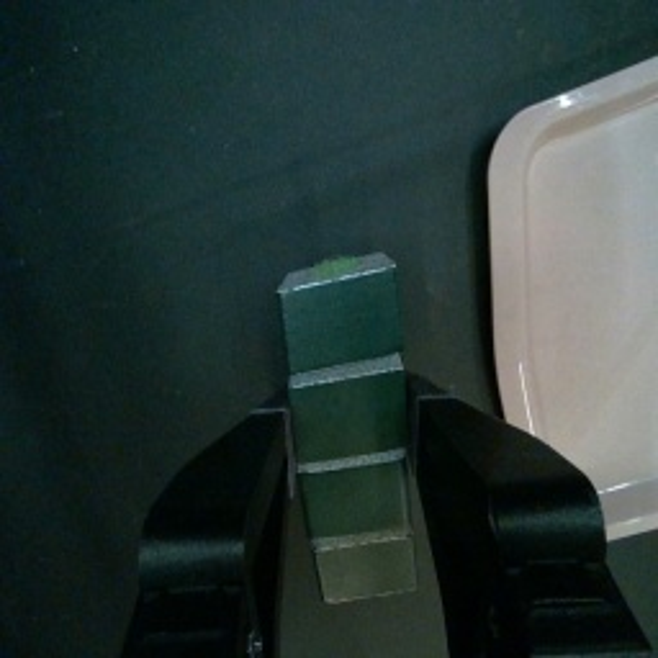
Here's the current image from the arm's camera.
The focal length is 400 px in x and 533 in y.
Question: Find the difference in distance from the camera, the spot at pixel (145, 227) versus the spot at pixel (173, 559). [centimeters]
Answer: 8.7

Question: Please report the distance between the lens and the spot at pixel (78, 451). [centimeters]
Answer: 17.6

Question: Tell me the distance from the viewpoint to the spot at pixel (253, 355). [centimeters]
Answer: 16.5

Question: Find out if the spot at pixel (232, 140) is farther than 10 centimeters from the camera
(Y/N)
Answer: Y

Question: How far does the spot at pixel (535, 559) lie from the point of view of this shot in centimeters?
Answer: 7.1

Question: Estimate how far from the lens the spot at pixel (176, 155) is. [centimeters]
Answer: 15.1

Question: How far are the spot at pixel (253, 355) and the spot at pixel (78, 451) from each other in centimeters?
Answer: 8.7

